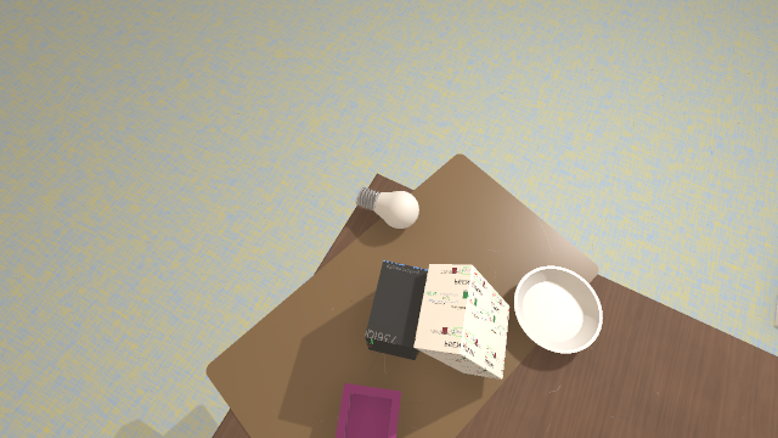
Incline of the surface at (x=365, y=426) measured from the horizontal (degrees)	0°
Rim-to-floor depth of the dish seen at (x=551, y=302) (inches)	0.6in
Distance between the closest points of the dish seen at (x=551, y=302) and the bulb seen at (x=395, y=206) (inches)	5.6in
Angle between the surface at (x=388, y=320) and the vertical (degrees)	90°
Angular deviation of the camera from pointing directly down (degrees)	25°
